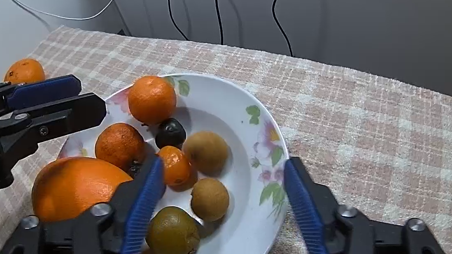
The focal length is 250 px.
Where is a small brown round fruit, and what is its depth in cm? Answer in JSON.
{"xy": [209, 203], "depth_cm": 13.9}
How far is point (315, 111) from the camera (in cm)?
19.9
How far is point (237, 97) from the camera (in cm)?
18.3
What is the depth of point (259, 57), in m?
0.257
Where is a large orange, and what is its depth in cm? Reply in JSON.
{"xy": [67, 186], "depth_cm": 10.8}
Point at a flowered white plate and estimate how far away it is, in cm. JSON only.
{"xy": [236, 243], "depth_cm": 12.3}
